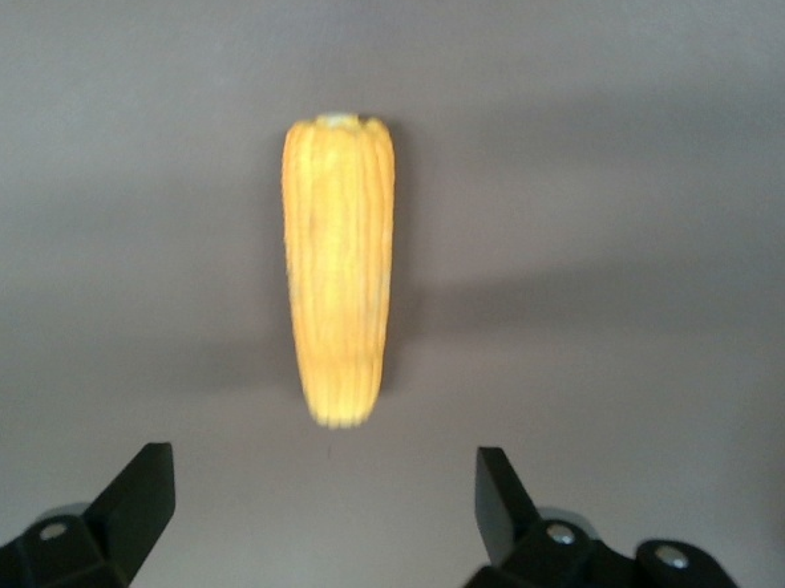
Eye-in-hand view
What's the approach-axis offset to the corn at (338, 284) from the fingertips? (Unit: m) 0.070 m.
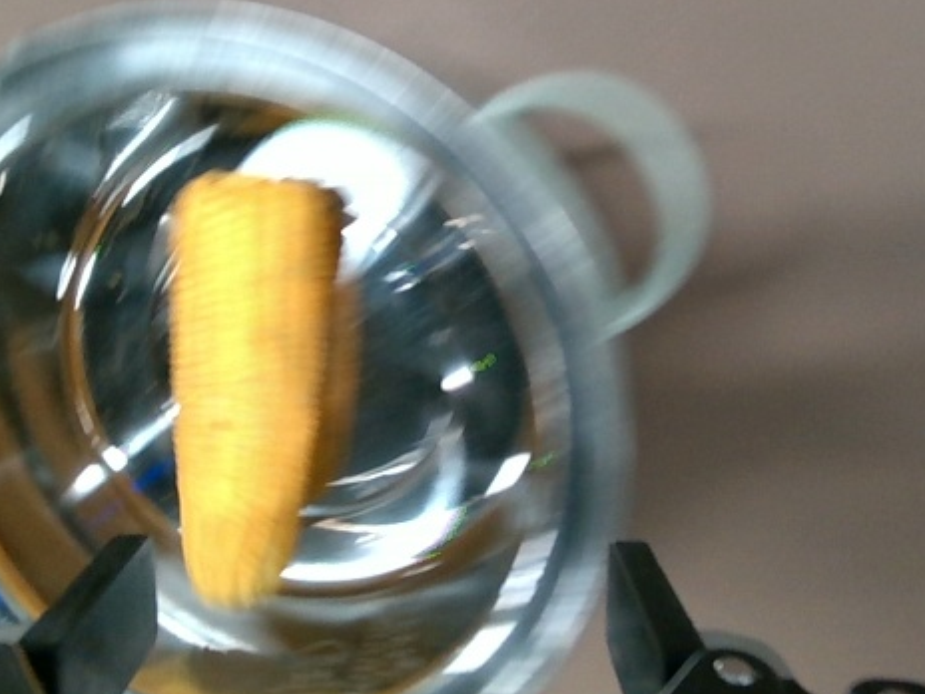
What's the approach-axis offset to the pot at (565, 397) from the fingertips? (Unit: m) 0.052 m.
